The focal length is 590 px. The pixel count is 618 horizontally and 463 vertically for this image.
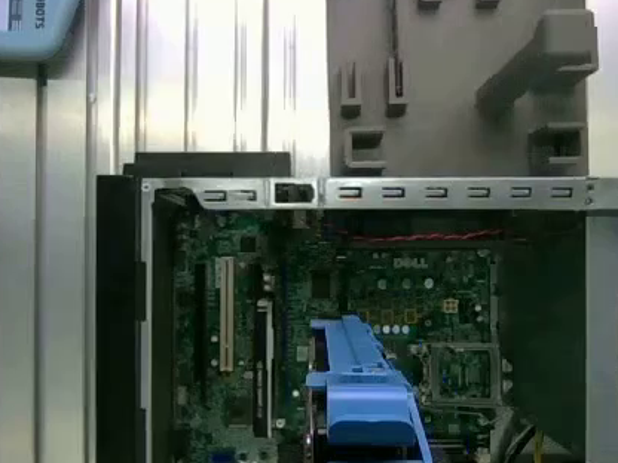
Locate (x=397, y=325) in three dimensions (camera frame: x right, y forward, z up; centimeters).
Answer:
(6.8, 45.2, -7.3)

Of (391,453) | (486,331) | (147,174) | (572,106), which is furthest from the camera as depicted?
(572,106)

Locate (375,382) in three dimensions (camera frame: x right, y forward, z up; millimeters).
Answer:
(16, 141, -36)

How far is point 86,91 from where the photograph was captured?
481 mm

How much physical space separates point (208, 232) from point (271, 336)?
93 millimetres

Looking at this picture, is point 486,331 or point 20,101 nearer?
point 486,331

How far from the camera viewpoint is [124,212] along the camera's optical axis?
1.118ft

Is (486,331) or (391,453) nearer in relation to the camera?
(391,453)

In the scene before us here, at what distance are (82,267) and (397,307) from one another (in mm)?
253

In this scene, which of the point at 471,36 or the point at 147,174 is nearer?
the point at 147,174

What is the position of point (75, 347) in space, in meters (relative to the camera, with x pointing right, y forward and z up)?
(-0.187, 0.472, -0.094)

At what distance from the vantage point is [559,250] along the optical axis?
35.3 centimetres

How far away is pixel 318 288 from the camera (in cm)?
45.5

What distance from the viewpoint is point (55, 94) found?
0.48 m

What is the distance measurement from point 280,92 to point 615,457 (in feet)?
1.14

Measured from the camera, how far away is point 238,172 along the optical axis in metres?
0.34

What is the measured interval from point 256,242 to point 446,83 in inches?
7.81

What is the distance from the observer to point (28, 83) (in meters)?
0.48

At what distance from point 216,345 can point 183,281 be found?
0.06 m

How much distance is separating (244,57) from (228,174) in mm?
183

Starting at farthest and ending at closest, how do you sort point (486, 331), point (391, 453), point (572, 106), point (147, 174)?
point (572, 106) → point (486, 331) → point (147, 174) → point (391, 453)

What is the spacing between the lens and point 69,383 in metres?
0.47

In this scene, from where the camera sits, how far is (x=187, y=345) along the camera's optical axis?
0.45 meters
